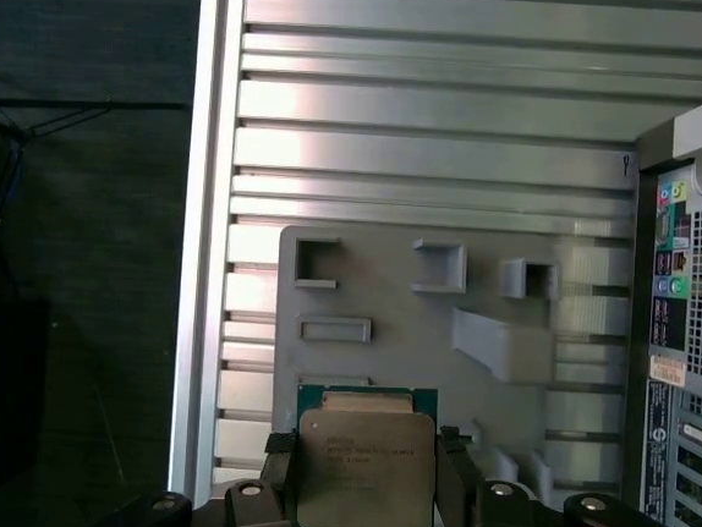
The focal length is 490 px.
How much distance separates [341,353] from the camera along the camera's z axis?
387 mm

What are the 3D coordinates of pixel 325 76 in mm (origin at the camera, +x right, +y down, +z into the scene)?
(-21, -155, 400)

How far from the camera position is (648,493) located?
382 millimetres

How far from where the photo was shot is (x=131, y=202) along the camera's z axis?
1.254 m

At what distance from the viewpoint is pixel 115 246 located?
1248 mm

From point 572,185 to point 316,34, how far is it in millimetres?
245

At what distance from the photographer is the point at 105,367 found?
1.233 meters

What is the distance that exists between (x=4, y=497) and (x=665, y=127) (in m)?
1.584

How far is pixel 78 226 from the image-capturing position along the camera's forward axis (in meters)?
1.249

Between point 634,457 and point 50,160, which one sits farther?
point 50,160

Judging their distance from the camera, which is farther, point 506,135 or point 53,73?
point 53,73

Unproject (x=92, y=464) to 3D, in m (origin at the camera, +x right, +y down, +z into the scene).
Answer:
(-0.668, 0.519, 1.224)

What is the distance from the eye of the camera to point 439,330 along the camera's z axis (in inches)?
15.35

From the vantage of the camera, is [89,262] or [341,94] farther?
[89,262]

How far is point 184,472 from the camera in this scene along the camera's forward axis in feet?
1.280

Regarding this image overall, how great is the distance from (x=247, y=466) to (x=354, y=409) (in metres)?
0.280

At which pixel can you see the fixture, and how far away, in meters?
(437,331), 0.390 meters

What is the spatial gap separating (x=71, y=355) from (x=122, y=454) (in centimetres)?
28.9

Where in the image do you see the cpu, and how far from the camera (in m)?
[363, 483], 0.151 m
